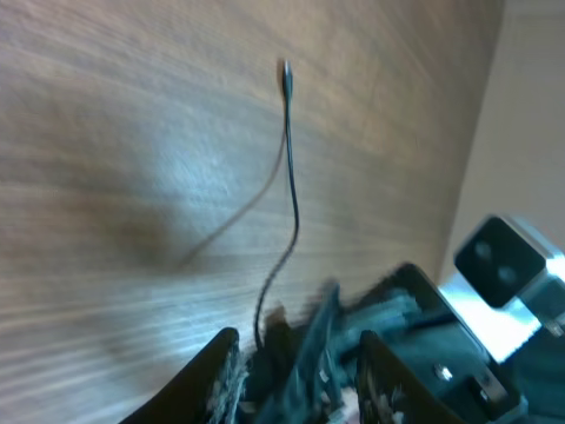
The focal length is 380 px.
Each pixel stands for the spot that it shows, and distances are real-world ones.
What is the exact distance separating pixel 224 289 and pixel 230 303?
18mm

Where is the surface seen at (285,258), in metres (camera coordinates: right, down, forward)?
(0.003, 0.045, 0.369)

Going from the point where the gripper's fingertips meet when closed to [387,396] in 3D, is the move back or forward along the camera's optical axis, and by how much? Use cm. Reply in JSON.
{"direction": "back", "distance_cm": 2.9}

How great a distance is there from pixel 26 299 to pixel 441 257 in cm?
74.6

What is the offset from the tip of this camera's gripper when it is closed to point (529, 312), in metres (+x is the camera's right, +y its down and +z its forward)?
(0.128, 0.020, 0.101)

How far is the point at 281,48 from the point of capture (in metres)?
0.305

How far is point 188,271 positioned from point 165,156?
8.7 centimetres

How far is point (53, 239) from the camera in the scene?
209 mm

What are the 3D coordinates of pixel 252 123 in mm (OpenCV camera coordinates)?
(-23, -69, 298)

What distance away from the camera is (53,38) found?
0.189m

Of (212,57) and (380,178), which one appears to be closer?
(212,57)

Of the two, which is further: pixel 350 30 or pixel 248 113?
pixel 350 30

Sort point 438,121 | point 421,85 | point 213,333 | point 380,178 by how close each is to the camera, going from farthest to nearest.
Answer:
point 438,121, point 421,85, point 380,178, point 213,333

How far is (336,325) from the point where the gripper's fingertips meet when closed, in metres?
0.090

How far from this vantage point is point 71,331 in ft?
0.746

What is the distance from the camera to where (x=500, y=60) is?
0.757 m

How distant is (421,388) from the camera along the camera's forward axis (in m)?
0.063

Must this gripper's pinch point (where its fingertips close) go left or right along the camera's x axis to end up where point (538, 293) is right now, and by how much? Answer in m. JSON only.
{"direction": "right", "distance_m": 0.128}

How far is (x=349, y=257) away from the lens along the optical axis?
1.538ft

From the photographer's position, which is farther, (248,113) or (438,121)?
(438,121)

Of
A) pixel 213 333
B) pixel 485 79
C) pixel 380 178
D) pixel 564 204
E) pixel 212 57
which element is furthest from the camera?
pixel 485 79

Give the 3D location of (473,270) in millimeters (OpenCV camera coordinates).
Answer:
(110, 33, 212)

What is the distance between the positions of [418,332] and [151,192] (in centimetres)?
17.9

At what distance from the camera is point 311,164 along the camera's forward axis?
14.46 inches

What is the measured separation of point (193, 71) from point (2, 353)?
0.192 meters

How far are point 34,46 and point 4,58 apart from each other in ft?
0.047

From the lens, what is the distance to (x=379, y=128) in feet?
1.492
